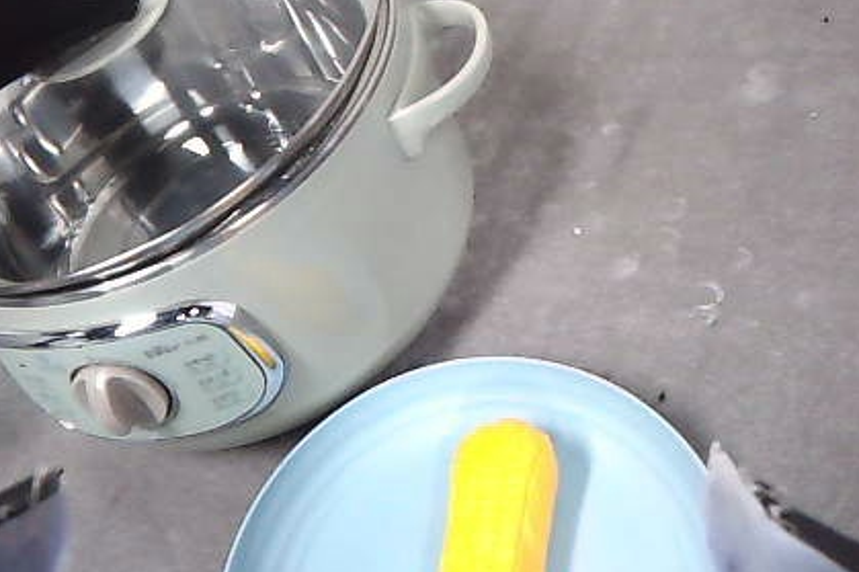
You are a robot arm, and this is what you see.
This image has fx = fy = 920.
A person facing toward the camera: which side of the lid located at column 87, row 171 is the yellow corn located at column 507, row 472 on for them, left or right?

left

Were the yellow corn located at column 507, row 472 swapped with the lid located at column 87, row 171, would the yellow corn located at column 507, row 472 move toward the right side of the frame?

no

